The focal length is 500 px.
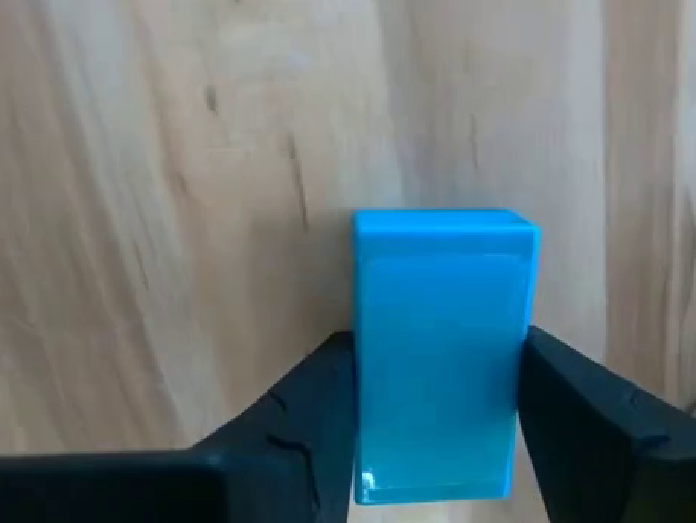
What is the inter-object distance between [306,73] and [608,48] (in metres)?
0.061

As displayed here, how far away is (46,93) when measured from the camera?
9.4cm

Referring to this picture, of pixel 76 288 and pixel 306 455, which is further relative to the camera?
pixel 76 288

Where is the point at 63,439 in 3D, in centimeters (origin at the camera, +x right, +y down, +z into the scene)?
(-6.2, 3.9, 11.4)

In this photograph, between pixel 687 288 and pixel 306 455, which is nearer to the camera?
pixel 306 455

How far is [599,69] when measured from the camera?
0.096 meters

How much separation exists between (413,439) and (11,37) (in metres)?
0.103

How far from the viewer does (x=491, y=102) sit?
9.7 centimetres

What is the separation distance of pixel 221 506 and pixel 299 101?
7.6 centimetres

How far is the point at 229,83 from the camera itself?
9.5 centimetres

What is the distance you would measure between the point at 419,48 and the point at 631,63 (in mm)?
44

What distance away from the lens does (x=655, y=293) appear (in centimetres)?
11.0

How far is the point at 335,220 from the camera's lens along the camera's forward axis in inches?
4.04

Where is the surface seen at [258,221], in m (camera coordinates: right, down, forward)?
(-0.018, -0.008, 0.102)

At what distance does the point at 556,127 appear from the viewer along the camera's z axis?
0.099 metres

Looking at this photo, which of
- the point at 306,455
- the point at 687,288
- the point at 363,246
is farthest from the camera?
the point at 687,288

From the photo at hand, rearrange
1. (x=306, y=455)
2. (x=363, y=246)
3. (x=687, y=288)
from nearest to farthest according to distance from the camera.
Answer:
(x=306, y=455) → (x=363, y=246) → (x=687, y=288)

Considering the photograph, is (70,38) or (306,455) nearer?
(306,455)

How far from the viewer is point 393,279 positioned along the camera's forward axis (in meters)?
0.086

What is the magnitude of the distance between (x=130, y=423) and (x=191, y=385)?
0.054 ft

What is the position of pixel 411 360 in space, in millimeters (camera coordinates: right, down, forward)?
(12, 18, 90)

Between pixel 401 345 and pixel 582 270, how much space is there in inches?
1.95

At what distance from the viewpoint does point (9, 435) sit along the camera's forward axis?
4.45 inches
